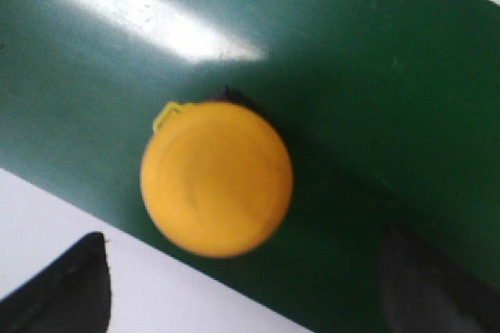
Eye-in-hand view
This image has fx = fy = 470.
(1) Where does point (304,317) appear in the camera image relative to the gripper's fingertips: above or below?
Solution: below
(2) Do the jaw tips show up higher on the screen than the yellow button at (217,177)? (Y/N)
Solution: N
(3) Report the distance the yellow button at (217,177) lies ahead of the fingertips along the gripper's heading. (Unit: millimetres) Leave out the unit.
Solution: 16
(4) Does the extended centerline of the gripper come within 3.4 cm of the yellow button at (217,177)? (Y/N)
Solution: Y
